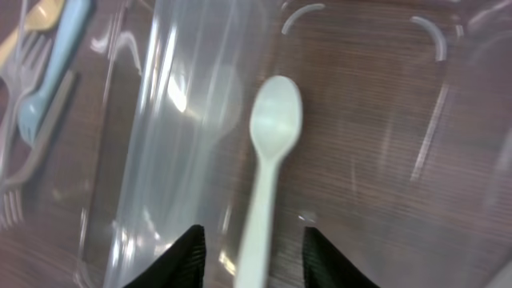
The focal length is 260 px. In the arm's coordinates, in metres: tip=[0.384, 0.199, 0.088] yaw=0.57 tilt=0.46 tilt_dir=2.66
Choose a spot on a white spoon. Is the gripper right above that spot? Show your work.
White spoon: at (276, 117)
Where the gripper would land: (285, 187)
Gap right in the image ~ -0.005 m
Gap up in the image ~ 0.050 m
Image right, in the arm's axes = (cos(yaw), sin(yaw)) = (cos(0.57), sin(0.57)) = (0.842, 0.540)
Image up, in the arm's axes = (-sin(yaw), cos(yaw)) = (-0.540, 0.842)
Move = gap right * image right + gap up * image up = -0.005 * (0.842, 0.540) + 0.050 * (-0.540, 0.842) = (-0.031, 0.039) m
Target = tip + move = (0.384, 0.199) + (-0.031, 0.039) = (0.353, 0.238) m
Distance to move = sqrt((-0.031)**2 + 0.039**2) = 0.050 m
Lined up (within 0.02 m)? 0.050 >= 0.02, so no
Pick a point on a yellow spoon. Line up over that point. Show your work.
Yellow spoon: at (42, 19)
Where the gripper would land: (285, 187)
Gap right in the image ~ -0.228 m
Gap up in the image ~ 0.145 m
Image right, in the arm's axes = (cos(yaw), sin(yaw)) = (cos(0.57), sin(0.57)) = (0.842, 0.540)
Image up, in the arm's axes = (-sin(yaw), cos(yaw)) = (-0.540, 0.842)
Move = gap right * image right + gap up * image up = -0.228 * (0.842, 0.540) + 0.145 * (-0.540, 0.842) = (-0.270, -0.001) m
Target = tip + move = (0.384, 0.199) + (-0.270, -0.001) = (0.114, 0.198) m
Distance to move = sqrt((-0.270)**2 + (-0.001)**2) = 0.270 m
Lined up already (within 0.02 m)? 0.270 >= 0.02, so no
